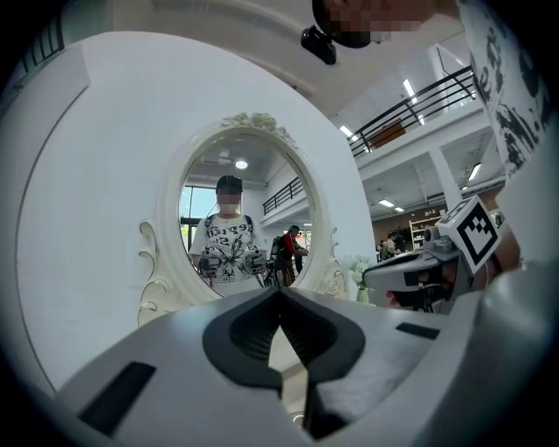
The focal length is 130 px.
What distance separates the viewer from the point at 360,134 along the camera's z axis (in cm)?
276.3

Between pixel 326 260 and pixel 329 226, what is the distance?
13.1 cm

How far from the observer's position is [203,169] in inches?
13.15

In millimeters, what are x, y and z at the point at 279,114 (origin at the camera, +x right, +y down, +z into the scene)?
(-1, -525, 530)

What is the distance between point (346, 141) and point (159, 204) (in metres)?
1.395

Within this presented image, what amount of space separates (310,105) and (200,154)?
3.395 ft

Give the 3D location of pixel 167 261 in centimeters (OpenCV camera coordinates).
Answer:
(-23.4, 8.0, 22.1)

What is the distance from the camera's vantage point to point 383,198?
13.715 feet

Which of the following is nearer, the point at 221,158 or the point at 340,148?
the point at 221,158

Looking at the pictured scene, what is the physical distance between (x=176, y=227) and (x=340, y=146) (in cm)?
112.5

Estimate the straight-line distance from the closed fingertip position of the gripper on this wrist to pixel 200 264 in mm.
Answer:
273

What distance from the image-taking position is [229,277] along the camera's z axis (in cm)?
32.5

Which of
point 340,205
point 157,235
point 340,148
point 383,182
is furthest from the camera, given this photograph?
point 383,182

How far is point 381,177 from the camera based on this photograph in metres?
2.628

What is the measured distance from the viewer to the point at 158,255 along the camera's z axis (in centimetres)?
21.6

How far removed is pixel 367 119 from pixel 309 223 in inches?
215.59

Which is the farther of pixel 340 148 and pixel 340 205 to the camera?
pixel 340 148

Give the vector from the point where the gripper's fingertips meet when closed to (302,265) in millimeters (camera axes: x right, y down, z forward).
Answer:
(72, 93, 328)

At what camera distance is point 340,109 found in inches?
129.52

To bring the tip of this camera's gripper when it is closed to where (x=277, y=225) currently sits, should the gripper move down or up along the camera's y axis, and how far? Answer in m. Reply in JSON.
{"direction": "up", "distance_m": 0.046}

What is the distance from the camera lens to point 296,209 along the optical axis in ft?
1.619

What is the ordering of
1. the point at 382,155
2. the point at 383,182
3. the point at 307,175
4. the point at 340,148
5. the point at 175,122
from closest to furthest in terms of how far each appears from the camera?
the point at 175,122 < the point at 307,175 < the point at 340,148 < the point at 382,155 < the point at 383,182

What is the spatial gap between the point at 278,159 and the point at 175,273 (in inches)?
19.78

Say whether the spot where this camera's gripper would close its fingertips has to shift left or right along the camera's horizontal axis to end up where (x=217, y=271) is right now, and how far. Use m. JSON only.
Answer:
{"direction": "left", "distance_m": 0.169}

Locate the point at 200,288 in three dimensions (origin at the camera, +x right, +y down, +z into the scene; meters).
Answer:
(-0.170, 0.141, 0.243)

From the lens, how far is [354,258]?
1.708 feet

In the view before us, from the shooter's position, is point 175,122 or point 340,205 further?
point 340,205
